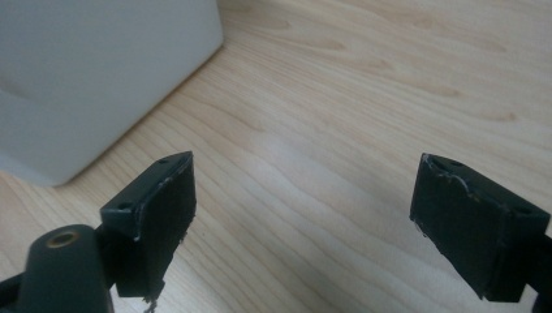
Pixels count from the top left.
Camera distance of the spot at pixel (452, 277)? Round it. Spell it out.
five inches
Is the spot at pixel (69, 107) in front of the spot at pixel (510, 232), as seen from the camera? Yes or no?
no
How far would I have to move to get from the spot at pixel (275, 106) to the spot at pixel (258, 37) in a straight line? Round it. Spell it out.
three inches
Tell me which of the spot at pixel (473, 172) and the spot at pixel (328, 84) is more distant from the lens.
the spot at pixel (328, 84)
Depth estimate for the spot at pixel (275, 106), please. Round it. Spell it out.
seven inches
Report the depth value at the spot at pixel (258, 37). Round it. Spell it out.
nine inches
